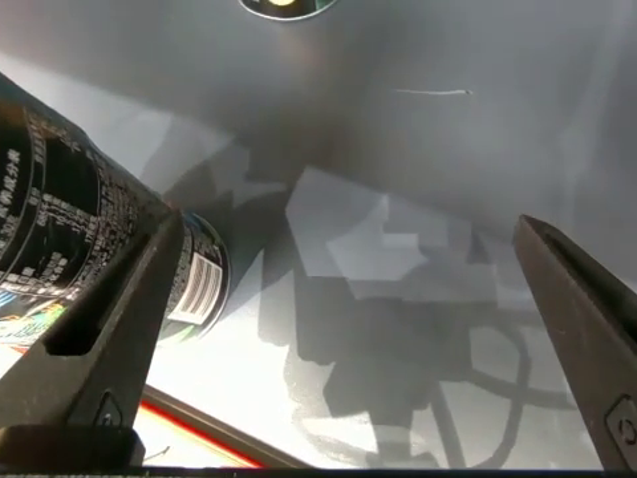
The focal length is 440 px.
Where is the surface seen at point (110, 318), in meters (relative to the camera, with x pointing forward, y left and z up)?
(0.084, 0.041, -0.015)

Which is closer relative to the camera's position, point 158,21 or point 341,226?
point 341,226

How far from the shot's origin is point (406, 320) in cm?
19.6

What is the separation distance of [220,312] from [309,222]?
0.199 feet

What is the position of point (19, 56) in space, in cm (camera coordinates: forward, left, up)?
(27.4, 19.2, 11.7)

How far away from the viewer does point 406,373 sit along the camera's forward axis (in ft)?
0.62

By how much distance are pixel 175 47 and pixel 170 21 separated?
0.02 metres

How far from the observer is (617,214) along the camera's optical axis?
0.20m

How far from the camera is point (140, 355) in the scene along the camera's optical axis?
0.09 meters

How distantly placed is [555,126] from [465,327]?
0.11 m

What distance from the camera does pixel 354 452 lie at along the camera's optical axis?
0.18m

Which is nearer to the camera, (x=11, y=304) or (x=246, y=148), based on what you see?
(x=11, y=304)

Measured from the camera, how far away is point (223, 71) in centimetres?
24.6

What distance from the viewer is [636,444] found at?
0.238 feet

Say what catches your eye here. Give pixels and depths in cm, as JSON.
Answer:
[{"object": "chip can", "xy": [17, 199], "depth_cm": 8.4}]

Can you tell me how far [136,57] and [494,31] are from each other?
20.6 cm

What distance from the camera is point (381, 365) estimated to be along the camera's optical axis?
0.628ft
